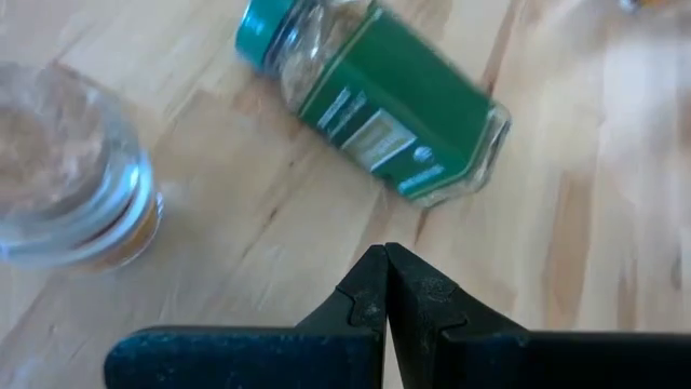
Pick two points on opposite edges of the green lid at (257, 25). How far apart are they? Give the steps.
Physical size ≈ 1.3 cm
Edges: (243, 18), (274, 33)
Size in the image = √((274 − 243)² + (33 − 18)²) = 34 px
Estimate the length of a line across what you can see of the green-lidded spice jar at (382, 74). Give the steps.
Physical size ≈ 5.4 cm
Edges: (327, 140), (417, 34)
Size in the image = √((417 − 327)² + (140 − 34)²) = 139 px
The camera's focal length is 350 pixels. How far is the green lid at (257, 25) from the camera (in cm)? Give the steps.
Distance = focal length × physical size ÷ size in the image = 350 × 1.3 ÷ 34 = 13.4 cm
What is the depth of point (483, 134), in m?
0.137
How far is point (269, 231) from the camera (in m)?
0.136
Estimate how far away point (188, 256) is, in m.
0.122
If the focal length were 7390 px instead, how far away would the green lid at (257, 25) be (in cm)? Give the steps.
Distance = focal length × physical size ÷ size in the image = 7390 × 1.3 ÷ 34 = 282.6 cm
